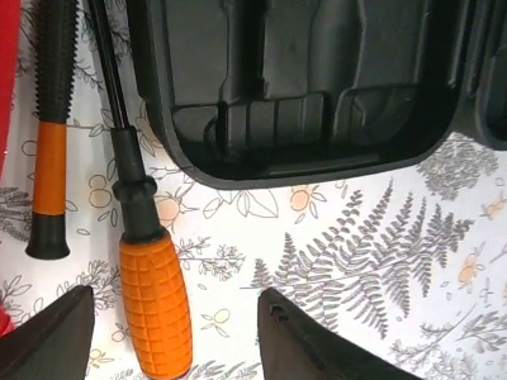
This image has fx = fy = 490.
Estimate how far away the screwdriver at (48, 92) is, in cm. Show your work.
Actual size ≈ 1.1 cm
Edges: (36, 92), (71, 93)
Size in pixels = sqrt((71 - 36)^2 + (93 - 92)^2) = 35 px
Distance from the camera = focal length * actual size / size in pixels = 490 * 1.1 / 35 = 15.4 cm
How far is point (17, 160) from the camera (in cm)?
17.3
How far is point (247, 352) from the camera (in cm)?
25.4
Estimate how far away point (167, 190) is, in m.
0.202
